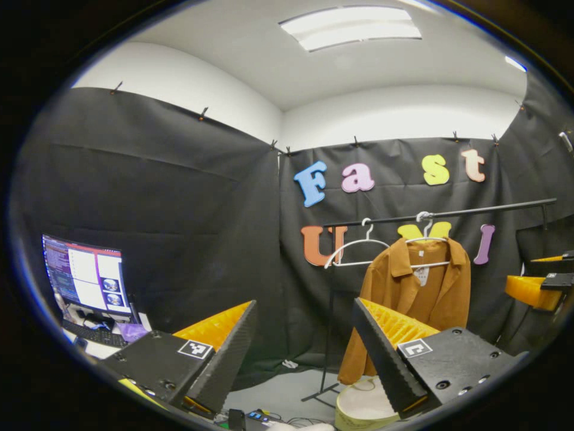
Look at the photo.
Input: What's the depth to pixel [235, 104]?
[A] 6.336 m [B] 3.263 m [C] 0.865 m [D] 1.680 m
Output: D
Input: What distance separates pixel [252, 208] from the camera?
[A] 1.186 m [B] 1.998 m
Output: A
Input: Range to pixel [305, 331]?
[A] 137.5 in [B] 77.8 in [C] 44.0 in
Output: C
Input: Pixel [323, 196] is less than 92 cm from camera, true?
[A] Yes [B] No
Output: B
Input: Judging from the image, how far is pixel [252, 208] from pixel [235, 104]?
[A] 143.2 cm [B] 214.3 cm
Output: A
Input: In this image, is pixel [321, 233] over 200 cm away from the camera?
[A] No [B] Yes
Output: A
